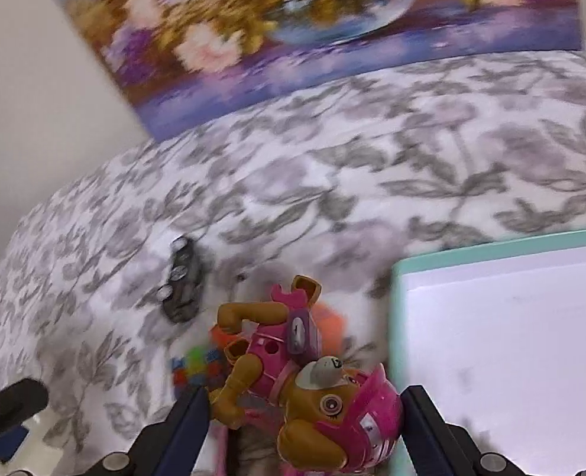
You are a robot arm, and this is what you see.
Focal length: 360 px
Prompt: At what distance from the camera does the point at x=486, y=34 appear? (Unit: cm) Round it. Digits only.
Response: 32

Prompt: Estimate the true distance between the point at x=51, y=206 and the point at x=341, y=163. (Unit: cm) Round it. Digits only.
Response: 61

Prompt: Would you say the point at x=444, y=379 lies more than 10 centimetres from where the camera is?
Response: Yes.

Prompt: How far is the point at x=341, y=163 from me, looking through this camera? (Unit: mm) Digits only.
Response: 298

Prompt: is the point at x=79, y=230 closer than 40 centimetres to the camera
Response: No.

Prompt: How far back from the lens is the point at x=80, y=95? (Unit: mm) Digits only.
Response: 503

